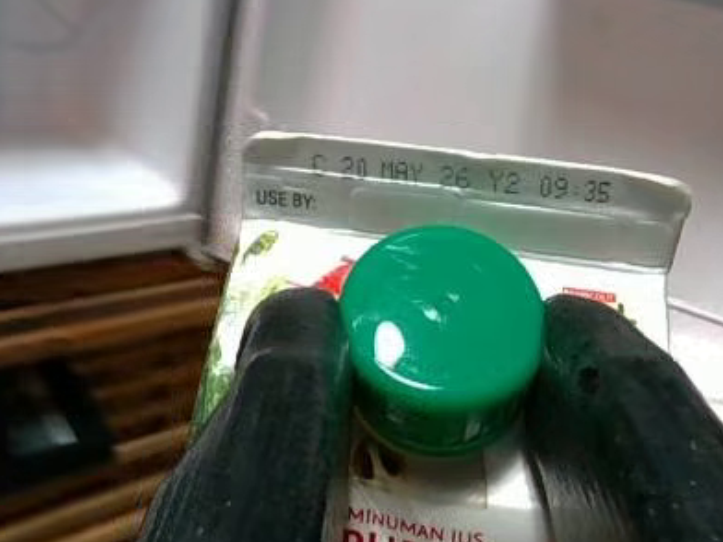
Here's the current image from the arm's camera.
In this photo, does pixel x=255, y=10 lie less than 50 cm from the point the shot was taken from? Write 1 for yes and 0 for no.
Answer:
1
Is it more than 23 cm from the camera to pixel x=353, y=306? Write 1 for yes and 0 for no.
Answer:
0
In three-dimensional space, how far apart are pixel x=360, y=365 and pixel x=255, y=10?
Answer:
The Euclidean distance from pixel x=360, y=365 to pixel x=255, y=10 measures 34.0 cm.
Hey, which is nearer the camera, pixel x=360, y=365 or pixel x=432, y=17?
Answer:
Depth-wise, of pixel x=360, y=365 and pixel x=432, y=17, the nearer is pixel x=360, y=365.
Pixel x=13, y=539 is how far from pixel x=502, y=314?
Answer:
The estimated distance from pixel x=13, y=539 to pixel x=502, y=314 is 53.7 cm.
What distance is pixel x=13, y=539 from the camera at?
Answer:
Measured from the camera, pixel x=13, y=539 is 52.5 cm away.
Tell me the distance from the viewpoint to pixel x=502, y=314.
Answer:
The range from the camera to pixel x=502, y=314 is 9.2 cm.
